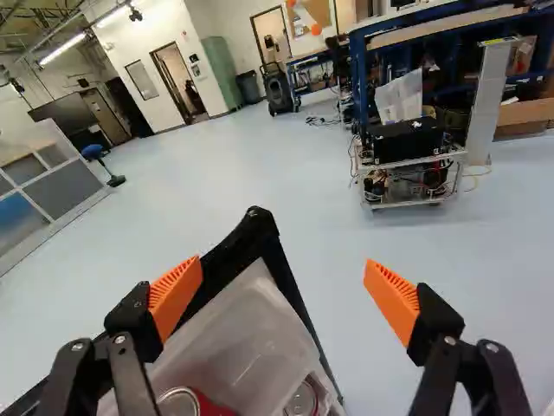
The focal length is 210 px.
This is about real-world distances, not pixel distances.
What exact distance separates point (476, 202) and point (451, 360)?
1517 mm

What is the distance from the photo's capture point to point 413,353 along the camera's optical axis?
0.378ft

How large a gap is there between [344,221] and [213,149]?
3.053 meters

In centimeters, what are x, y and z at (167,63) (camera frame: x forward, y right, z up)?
(589.1, -340.4, 440.8)

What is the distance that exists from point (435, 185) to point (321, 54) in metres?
3.871

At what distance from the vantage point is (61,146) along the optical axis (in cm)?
271.2

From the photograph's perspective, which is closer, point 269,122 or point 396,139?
point 396,139

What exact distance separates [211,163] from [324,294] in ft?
8.788

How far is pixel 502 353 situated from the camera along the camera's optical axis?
0.096 meters

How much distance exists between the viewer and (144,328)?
0.109 metres

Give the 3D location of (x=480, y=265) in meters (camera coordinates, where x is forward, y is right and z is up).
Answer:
(0.898, 0.865, -0.218)

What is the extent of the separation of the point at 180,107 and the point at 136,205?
5.177 m

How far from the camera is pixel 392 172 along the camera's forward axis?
3.879 feet

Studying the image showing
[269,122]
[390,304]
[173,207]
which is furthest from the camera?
[269,122]

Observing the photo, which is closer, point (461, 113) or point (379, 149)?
point (379, 149)

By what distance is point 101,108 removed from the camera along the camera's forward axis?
662.2cm

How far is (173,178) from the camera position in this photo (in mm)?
3005

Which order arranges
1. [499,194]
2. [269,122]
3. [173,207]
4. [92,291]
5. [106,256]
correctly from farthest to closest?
1. [269,122]
2. [173,207]
3. [106,256]
4. [92,291]
5. [499,194]

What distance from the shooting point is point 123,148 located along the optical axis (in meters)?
6.753

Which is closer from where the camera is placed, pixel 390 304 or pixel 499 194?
pixel 390 304

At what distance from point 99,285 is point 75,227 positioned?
5.333 feet

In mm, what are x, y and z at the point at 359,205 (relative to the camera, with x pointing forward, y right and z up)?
(1454, 523, 73)

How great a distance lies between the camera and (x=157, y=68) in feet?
18.891
